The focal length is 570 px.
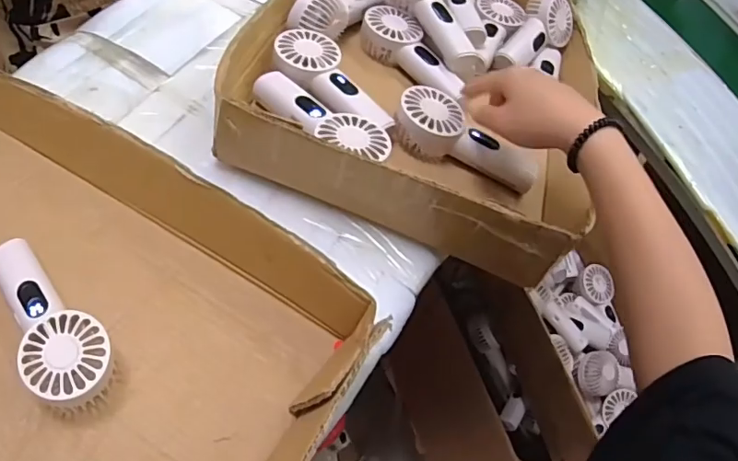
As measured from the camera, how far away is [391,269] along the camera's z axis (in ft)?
1.486

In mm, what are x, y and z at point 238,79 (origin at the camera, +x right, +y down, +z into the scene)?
(-108, -134, 476)

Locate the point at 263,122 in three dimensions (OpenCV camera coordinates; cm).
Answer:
(-7.5, -8.1, 41.1)

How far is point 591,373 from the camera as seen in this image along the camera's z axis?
75.3 centimetres

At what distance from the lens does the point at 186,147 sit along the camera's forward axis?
47.3cm

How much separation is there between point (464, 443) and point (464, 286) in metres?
0.249

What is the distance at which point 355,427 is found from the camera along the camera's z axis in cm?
110.7

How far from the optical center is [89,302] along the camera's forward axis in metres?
0.368

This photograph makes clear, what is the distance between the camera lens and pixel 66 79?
0.493m

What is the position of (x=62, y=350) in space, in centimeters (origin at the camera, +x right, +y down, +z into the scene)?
(-18.8, 7.3, 30.8)

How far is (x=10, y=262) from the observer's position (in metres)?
0.341

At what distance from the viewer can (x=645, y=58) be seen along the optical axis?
78.7 cm

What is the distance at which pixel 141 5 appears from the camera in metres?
0.572
